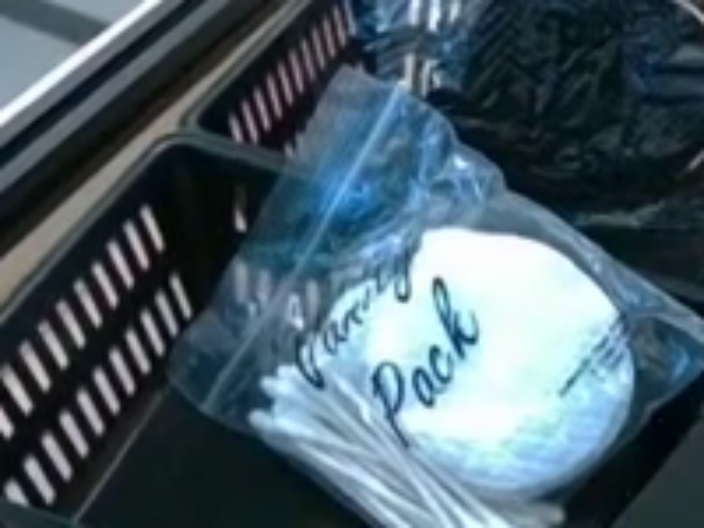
Question: Camera-to-spot at (343,381) range? Tell me briefly.
Answer: That's 11.4 in.

Question: Which is more close to camera, the spot at (557,515) or the spot at (371,381)? Tell me briefly.
Answer: The spot at (557,515) is closest.

Question: From this vantage point, how far off is the spot at (177,227)? Tell me briefly.
Answer: 12.8 in or so.

Question: With the spot at (385,403) as zero, what's the depth of the spot at (96,188)? Tell me briefly.
Answer: Around 4.1 in, I think.

Question: depth from camera for the spot at (607,54)
Tell me briefly.
Answer: The camera is 13.5 in from the spot at (607,54).

